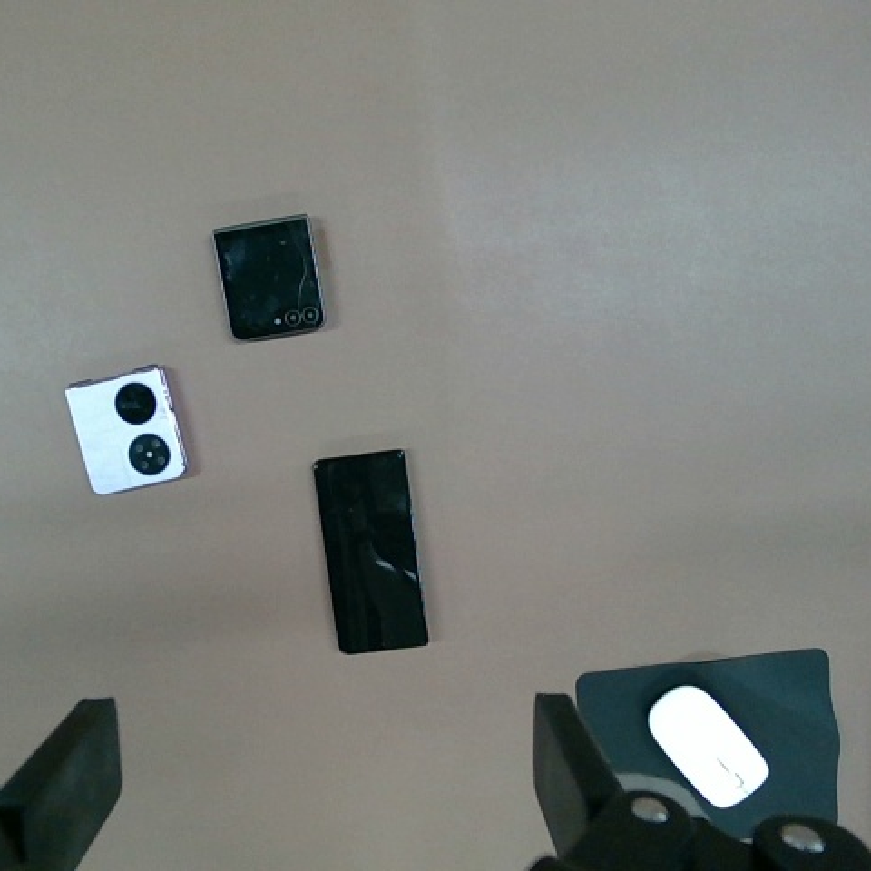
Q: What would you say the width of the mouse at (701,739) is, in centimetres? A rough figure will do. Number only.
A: 6
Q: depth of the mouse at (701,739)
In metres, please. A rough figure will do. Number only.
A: 0.55
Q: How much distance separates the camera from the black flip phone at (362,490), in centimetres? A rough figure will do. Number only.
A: 55
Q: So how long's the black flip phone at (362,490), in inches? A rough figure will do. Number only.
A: 6
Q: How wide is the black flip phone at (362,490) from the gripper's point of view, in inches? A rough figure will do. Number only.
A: 3
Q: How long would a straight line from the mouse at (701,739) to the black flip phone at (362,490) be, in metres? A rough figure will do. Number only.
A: 0.33
